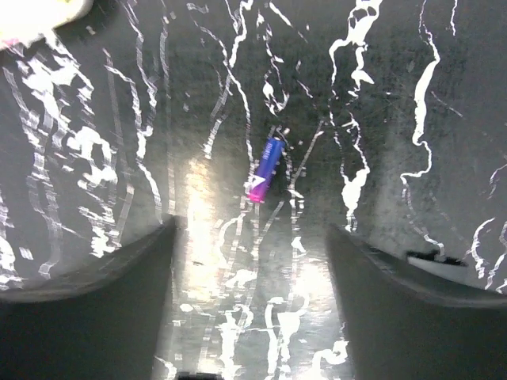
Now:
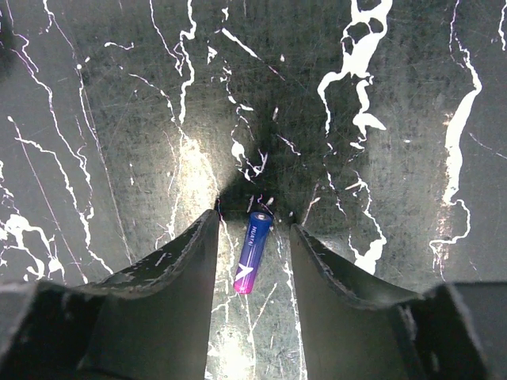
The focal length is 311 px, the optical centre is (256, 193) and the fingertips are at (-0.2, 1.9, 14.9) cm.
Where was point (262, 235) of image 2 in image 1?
[276, 153]
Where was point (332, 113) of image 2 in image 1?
[337, 68]
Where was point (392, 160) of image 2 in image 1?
[377, 106]
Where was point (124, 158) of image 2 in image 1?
[184, 90]
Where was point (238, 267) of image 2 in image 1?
[254, 178]
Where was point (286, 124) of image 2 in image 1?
[305, 74]
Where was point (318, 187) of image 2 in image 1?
[323, 123]
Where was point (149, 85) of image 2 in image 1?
[212, 37]
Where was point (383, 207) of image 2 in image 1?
[369, 143]
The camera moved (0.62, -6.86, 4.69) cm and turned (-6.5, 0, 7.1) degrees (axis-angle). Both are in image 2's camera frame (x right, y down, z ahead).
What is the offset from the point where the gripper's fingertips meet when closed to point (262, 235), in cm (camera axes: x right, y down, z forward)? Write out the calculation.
Same point in image 1: (276, 153)
Lens distortion: small
With the camera's turn undone = (276, 153) rotated by (6.5, 0, -7.1) degrees = (269, 114)
Parallax in y = 114 - 235 = -121 px
Pixels from centre = 114 - 193 = -79 px
Depth = (focal length × move down - pixels from centre × move ahead) / parallax = (311 × (-6.86) - (-79) × 4.69) / (-121) = (-2133.46 - (-370.51)) / (-121) = -1762.95 / (-121) = 14.6 cm
Right of the camera = (x - centre x) × depth / focal length = (262 - 256) × 14.6 / 311 = 0.3 cm
Down from the camera = (y - centre y) × depth / focal length = (235 - 193) × 14.6 / 311 = 2.0 cm
Offset = (right, down, depth) - fingertips = (0.3, 2.0, 14.6) - (-0.2, 1.9, 14.9) = (0.5, 0.1, -0.3) cm
Would the fingertips close on that exact spot? yes
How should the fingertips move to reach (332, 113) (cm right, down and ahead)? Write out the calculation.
Same point in image 1: (337, 68)
Lens distortion: small
With the camera's turn undone = (337, 68) rotated by (6.5, 0, -7.1) degrees = (322, 15)
Parallax in y = 15 - 113 = -98 px
Pixels from centre = 15 - 193 = -178 px
Depth = (focal length × move down - pixels from centre × move ahead) / parallax = (311 × (-6.86) - (-178) × 4.69) / (-98) = (-2133.46 - (-834.82)) / (-98) = -1298.64 / (-98) = 13.3 cm
Right of the camera = (x - centre x) × depth / focal length = (332 - 256) × 13.3 / 311 = 3.3 cm
Down from the camera = (y - centre y) × depth / focal length = (113 - 193) × 13.3 / 311 = -3.4 cm
Offset = (right, down, depth) - fingertips = (3.3, -3.4, 13.3) - (-0.2, 1.9, 14.9) = (3.5, -5.3, -1.6) cm
Would the fingertips close on that exact spot? no
